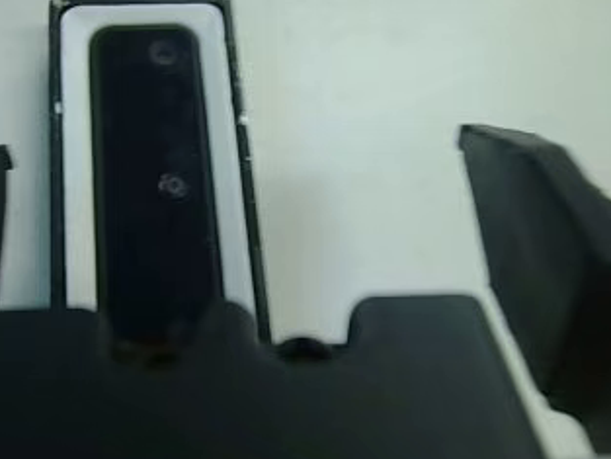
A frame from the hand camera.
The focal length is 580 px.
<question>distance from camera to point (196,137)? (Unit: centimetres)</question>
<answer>14.3 cm.</answer>
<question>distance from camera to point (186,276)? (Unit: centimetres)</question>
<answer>13.5 cm.</answer>
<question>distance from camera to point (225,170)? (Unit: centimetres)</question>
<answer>14.3 cm.</answer>
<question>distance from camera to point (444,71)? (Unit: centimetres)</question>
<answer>18.9 cm.</answer>
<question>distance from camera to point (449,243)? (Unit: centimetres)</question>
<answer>17.6 cm.</answer>
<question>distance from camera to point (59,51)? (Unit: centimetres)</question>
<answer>13.8 cm.</answer>
